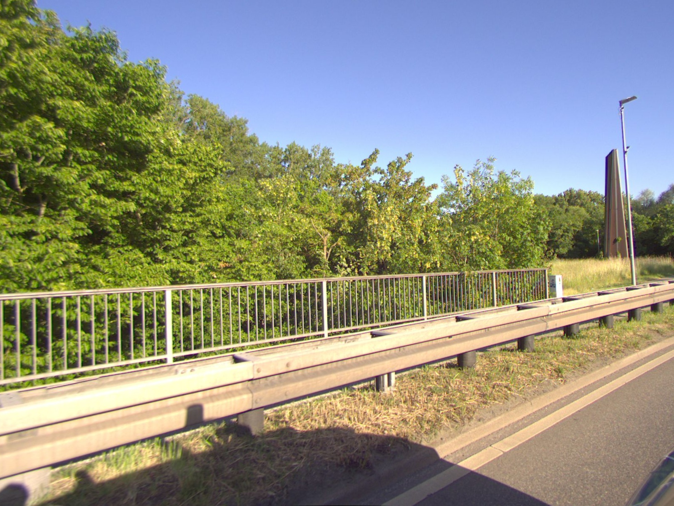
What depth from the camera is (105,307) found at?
264 inches

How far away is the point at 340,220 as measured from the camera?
1489cm

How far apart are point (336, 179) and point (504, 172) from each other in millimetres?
5876

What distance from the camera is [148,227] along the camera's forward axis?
1169 centimetres

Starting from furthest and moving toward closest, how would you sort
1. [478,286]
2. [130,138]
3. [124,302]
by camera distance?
[478,286] > [130,138] > [124,302]

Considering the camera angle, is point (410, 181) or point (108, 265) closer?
point (108, 265)

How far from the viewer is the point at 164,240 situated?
10.9m

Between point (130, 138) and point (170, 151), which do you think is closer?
point (130, 138)

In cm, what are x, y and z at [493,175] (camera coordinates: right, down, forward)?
(385, -184, 1022)

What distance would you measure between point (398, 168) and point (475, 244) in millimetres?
5241

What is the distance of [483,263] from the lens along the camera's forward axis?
9577 millimetres

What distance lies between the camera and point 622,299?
6.74 metres

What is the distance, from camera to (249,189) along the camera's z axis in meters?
41.8

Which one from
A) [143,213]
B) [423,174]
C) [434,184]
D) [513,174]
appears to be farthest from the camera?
[434,184]

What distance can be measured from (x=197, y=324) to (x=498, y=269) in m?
7.54

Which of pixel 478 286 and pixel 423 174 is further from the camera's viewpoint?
pixel 423 174

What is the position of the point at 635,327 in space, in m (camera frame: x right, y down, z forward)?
(4.81, 1.16, 6.69)

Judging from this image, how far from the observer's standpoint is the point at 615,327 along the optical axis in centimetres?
687

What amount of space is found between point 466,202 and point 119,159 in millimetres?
7866

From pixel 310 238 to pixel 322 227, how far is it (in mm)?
697

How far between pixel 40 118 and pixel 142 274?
3.41m

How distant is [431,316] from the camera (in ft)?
28.7

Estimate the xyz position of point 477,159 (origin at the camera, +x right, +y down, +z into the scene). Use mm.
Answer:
(3838, -2457, 11346)
